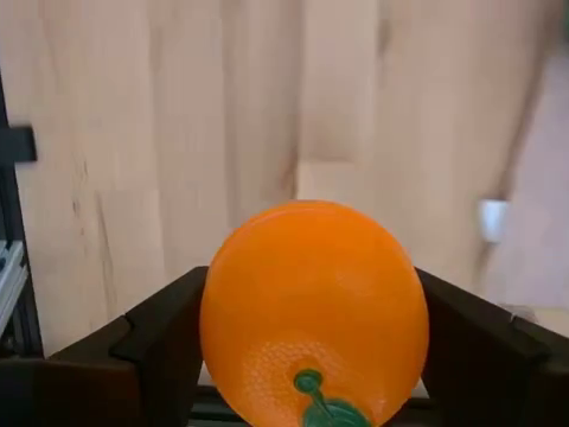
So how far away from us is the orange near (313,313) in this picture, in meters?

0.073 m

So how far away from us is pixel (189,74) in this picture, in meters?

0.237 m

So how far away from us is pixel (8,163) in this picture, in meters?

0.251 m

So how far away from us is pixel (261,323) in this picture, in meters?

0.074 m

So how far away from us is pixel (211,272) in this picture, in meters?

0.086 m

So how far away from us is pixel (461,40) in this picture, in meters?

0.222 m

